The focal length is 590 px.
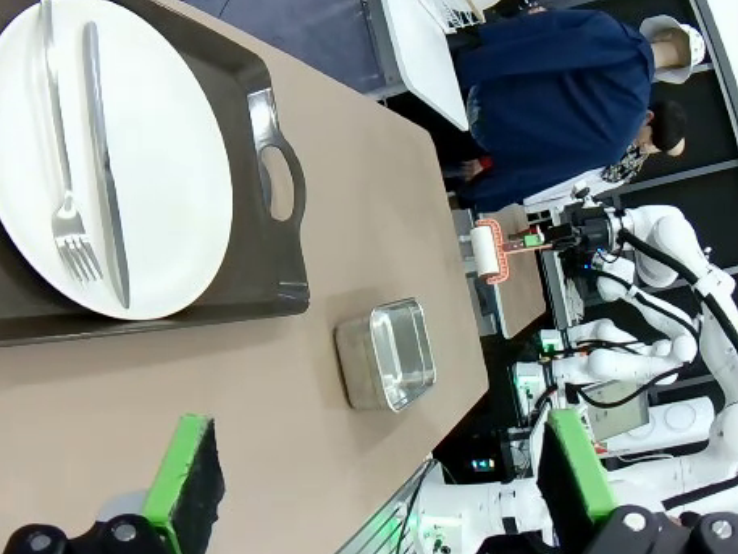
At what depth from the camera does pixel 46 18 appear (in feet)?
1.130

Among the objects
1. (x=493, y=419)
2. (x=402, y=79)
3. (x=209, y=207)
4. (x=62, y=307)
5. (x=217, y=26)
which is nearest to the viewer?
(x=62, y=307)

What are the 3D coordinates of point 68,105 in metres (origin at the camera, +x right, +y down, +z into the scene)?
(-0.216, -0.122, 0.371)

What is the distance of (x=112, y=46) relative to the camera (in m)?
0.416

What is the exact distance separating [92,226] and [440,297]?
781 millimetres

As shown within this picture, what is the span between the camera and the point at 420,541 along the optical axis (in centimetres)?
108.4

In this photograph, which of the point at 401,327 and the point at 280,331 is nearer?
the point at 280,331

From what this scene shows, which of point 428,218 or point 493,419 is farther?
point 493,419

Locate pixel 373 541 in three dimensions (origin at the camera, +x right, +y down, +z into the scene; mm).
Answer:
(8, 460, 950)

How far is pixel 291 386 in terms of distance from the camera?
1.920 ft

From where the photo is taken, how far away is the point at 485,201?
205.9cm

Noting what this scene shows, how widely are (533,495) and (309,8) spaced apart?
2453 millimetres

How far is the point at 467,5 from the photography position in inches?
67.66

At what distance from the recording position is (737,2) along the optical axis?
332.2 centimetres

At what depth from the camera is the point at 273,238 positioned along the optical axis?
60.0 centimetres

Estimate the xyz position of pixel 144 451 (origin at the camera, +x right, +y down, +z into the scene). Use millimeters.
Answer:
(-164, 128, 395)

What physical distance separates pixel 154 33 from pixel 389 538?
91.1 cm

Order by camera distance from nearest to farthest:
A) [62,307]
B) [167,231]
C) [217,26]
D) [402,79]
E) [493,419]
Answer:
1. [62,307]
2. [167,231]
3. [217,26]
4. [402,79]
5. [493,419]

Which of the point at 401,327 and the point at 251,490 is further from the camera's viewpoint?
the point at 401,327

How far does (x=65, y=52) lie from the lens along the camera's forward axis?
0.370 m

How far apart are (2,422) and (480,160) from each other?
6.213ft

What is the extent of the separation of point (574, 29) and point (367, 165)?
52.84 inches

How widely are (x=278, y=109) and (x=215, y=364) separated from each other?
337 mm
